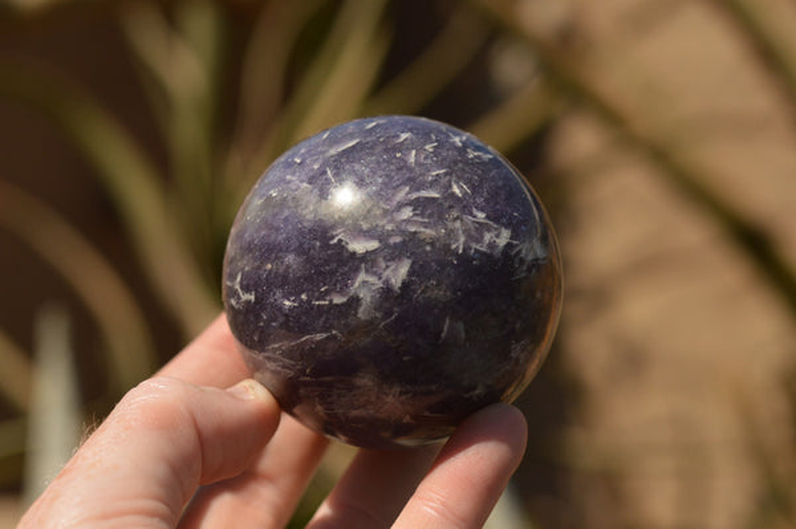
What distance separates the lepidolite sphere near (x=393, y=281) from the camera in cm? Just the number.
23
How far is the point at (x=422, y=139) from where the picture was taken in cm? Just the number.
24
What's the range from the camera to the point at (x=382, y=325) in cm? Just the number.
23
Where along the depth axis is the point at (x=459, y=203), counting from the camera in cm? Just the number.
23
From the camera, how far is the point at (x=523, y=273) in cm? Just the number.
24
